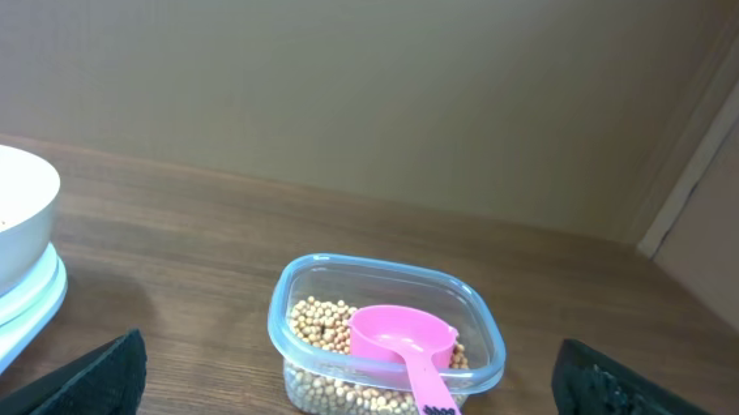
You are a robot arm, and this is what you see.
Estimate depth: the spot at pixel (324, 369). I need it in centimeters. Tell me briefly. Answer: Estimated at 25cm.
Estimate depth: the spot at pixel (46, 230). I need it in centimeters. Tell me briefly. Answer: Estimated at 28cm.
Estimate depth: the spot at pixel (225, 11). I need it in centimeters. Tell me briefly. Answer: Estimated at 52cm.
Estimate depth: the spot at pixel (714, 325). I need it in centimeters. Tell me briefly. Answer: Estimated at 54cm.
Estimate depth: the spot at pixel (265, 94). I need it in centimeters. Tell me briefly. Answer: Estimated at 57cm.
